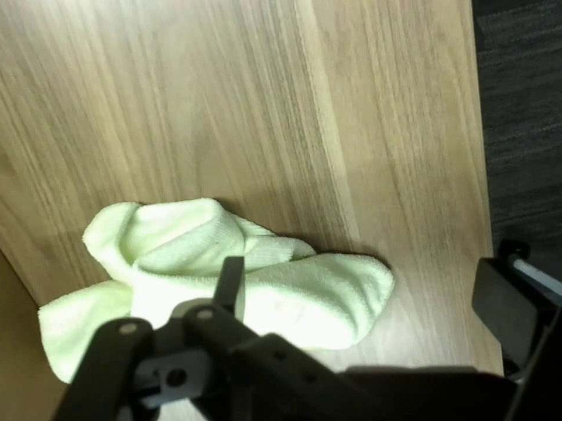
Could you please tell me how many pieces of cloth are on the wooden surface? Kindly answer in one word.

One

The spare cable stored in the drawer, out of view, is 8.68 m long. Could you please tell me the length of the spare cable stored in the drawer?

It is 8.68 m long.

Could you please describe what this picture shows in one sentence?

A pale yellow-green cloth lies crumpled on a wood-grain surface, seen from above with dark gripper parts along the bottom of the view.

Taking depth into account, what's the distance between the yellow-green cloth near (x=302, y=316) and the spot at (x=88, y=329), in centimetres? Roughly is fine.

Approx. 17 centimetres.

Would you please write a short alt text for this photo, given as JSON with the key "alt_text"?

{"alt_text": "A crumpled pale yellow-green cloth on a wood-grain surface, with black gripper parts in the foreground"}

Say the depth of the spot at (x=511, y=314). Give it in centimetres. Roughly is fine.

Approx. 14 centimetres.

